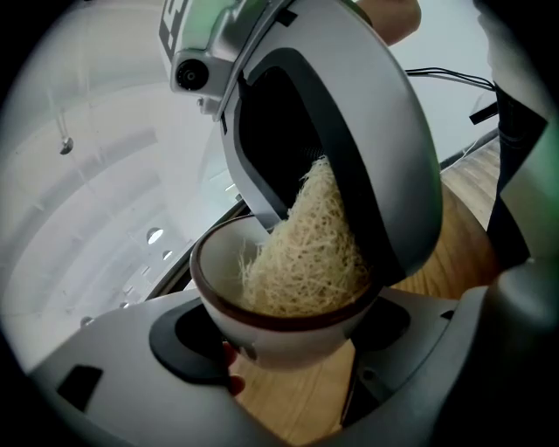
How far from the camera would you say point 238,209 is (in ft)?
1.974

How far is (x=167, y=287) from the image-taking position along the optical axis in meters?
0.314

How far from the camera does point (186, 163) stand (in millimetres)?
2191

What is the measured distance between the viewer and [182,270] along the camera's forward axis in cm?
36.9

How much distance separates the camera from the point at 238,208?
60.7 cm

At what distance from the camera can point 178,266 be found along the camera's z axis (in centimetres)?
36.7
